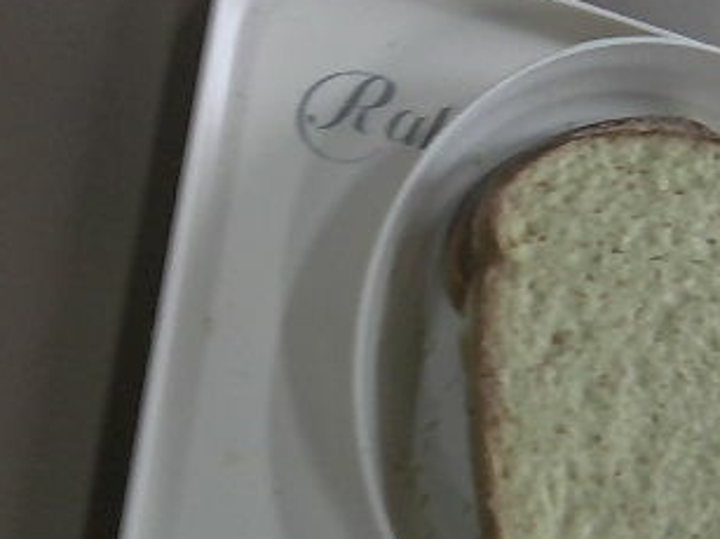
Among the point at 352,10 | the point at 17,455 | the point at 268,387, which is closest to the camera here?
the point at 17,455

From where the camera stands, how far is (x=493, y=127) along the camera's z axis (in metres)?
0.292

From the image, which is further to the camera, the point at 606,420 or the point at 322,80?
the point at 322,80

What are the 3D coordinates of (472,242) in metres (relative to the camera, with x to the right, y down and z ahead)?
(0.029, -0.007, 0.277)

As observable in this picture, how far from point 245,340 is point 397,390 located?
0.042 metres

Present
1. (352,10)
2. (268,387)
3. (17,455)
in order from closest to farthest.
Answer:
(17,455) → (268,387) → (352,10)

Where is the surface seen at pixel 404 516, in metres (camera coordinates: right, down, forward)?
(0.011, 0.064, 0.282)

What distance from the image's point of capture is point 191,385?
10.73 inches

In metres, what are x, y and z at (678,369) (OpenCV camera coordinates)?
(0.083, 0.026, 0.284)

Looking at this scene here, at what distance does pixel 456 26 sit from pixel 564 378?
0.109 m

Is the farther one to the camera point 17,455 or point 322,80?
point 322,80

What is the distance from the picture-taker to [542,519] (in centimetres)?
26.4

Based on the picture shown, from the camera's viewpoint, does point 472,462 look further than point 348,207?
No

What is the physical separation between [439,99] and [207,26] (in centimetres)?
6.9

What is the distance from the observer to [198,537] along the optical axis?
270 millimetres

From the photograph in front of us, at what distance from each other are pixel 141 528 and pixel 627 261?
0.139 metres

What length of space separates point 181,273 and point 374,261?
0.049 metres

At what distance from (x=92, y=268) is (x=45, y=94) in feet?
0.145

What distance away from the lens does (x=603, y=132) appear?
0.287m

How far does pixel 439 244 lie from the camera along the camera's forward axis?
0.959 feet

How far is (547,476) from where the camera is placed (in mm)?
267

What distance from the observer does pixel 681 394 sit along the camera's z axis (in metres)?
0.283

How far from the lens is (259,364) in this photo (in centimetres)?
28.1
